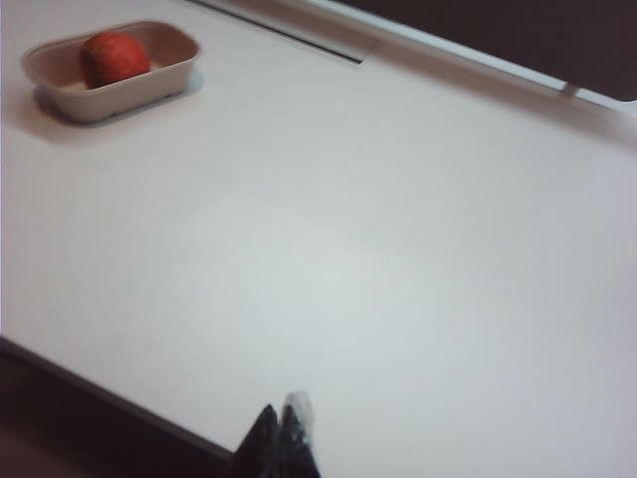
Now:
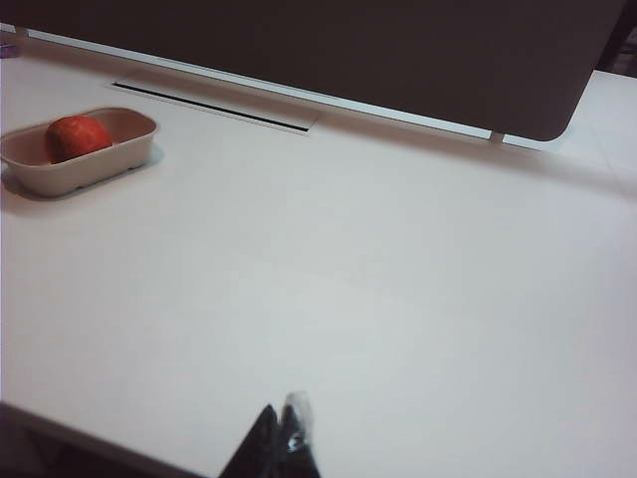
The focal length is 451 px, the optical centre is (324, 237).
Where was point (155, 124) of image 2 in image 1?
[197, 48]
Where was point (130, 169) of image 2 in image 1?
[169, 96]
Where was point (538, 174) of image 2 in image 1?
[612, 140]
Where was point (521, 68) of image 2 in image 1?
[615, 14]
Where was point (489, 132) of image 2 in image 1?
[562, 83]
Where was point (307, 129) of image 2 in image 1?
[360, 61]
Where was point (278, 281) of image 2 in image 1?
[317, 245]
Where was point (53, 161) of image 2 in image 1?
[86, 84]
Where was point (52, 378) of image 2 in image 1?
[84, 333]
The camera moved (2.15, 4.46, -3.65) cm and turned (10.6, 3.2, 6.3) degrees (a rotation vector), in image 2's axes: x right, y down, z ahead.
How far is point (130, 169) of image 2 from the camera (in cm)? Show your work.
In image 1: (169, 96)
Lens distortion: small
Without the rotation = (169, 96) rotated by (-10.6, -3.2, -6.3) degrees = (137, 200)
Disparity in y = 200 - 169 = 31 px
Pixels from centre = 200 - 237 = -37 px
Depth = (focal length * move down - pixels from centre * move ahead) / disparity = (451 * 4.46 - (-37) * (-3.65)) / 31 = (2011.46 - 135.05) / 31 = 1876.41 / 31 = 60.5 cm
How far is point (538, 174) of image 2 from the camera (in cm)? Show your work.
In image 1: (612, 140)
Lens distortion: small
Without the rotation = (612, 140) rotated by (-10.6, -3.2, -6.3) degrees = (563, 199)
Disparity in x = 563 - 538 = 25 px
Pixels from centre = 563 - 324 = 239 px
Depth = (focal length * move right - pixels from centre * move ahead) / disparity = (451 * 2.15 - 239 * (-3.65)) / 25 = (969.65 - (-872.35)) / 25 = 1842 / 25 = 73.7 cm
